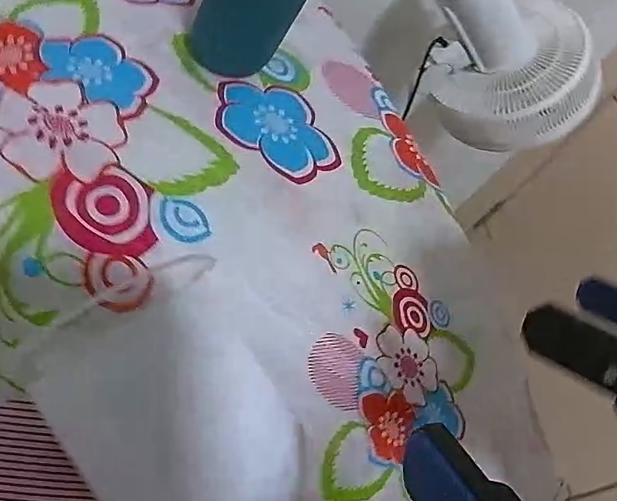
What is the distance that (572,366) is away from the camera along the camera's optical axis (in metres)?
0.156

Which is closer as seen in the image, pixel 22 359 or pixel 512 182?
pixel 22 359

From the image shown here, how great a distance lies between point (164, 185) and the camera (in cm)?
23.4

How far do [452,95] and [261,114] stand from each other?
486mm

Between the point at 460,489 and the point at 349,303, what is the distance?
0.535 ft

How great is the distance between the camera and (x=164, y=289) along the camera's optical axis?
20.4 centimetres

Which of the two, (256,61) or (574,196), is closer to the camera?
(256,61)

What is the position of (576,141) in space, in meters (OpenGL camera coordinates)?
(0.659, 0.258, -1.091)

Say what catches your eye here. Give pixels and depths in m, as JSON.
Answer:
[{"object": "white translucent plastic cup", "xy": [175, 424], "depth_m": 0.176}]

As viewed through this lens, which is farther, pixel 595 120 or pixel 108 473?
pixel 595 120

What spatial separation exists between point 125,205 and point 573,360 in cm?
19.2

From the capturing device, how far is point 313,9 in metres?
0.424

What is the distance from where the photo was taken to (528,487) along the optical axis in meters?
0.250

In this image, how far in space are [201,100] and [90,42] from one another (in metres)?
0.078

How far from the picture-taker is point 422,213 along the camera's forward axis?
1.062ft

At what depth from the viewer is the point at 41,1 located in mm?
270

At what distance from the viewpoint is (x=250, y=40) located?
286 mm

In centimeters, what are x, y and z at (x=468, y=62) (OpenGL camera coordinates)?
(24.3, 26.7, -68.3)
